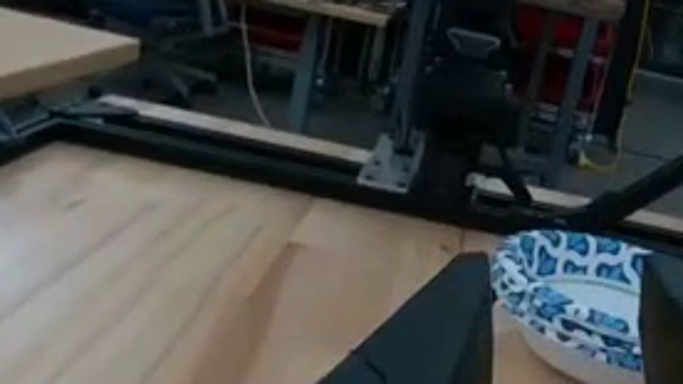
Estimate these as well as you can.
> Which is farther from the spot the photo was taken from, the spot at column 676, row 115 or the spot at column 330, row 348?
The spot at column 676, row 115
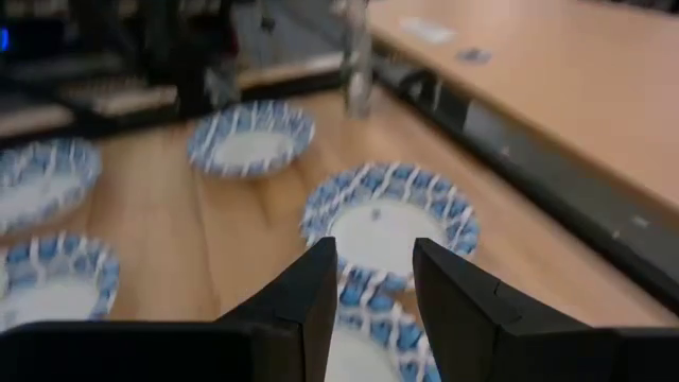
> Which is farther from the spot the photo was taken from, the spot at column 360, row 117 or the spot at column 507, row 268?
The spot at column 360, row 117
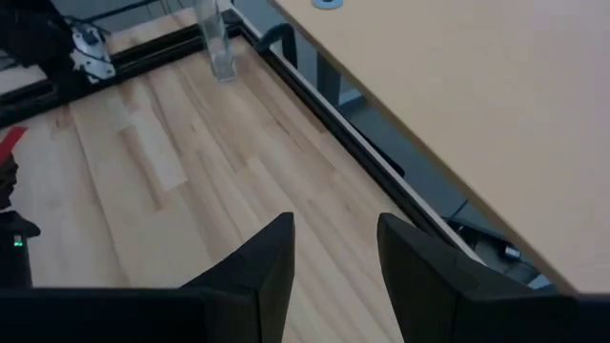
> Which is farther from the spot the photo was taken from, the spot at column 91, row 234 or the spot at column 403, row 326?
The spot at column 91, row 234
